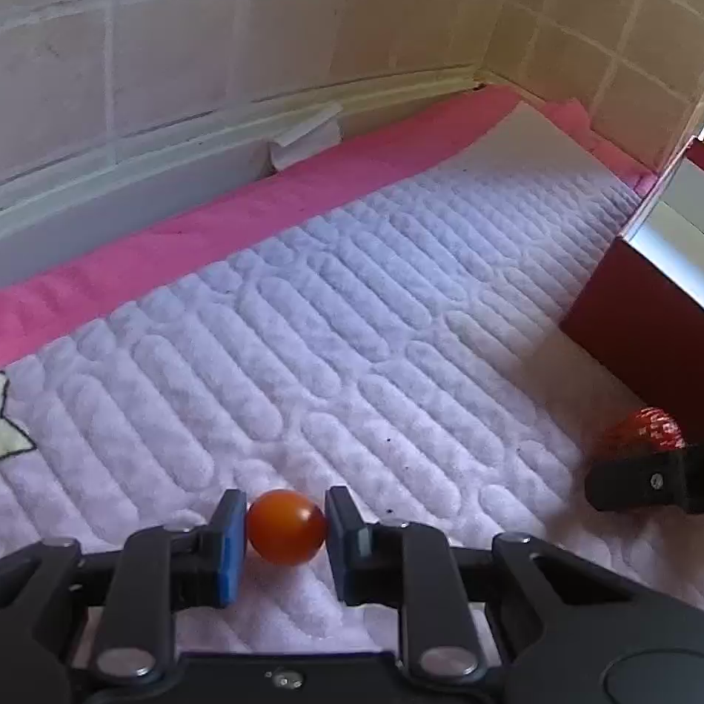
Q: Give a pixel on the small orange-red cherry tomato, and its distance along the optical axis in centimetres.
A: (286, 529), 13.4 centimetres
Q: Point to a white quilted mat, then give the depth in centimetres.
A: (284, 333), 21.9 centimetres
